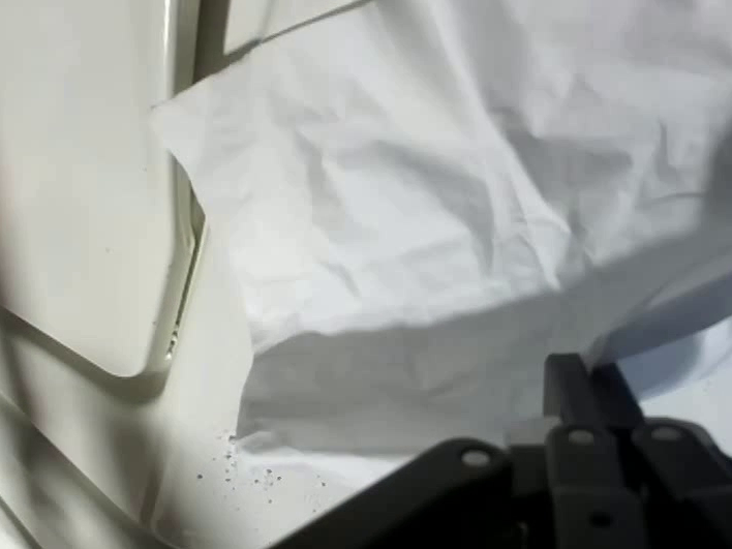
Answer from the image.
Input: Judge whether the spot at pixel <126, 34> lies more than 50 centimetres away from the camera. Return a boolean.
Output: False
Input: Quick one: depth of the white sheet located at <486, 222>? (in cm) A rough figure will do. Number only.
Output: 20
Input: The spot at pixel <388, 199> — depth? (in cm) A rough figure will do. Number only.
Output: 21
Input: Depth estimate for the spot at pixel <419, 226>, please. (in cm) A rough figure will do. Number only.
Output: 21
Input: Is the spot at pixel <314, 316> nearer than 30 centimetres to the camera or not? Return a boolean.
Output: True
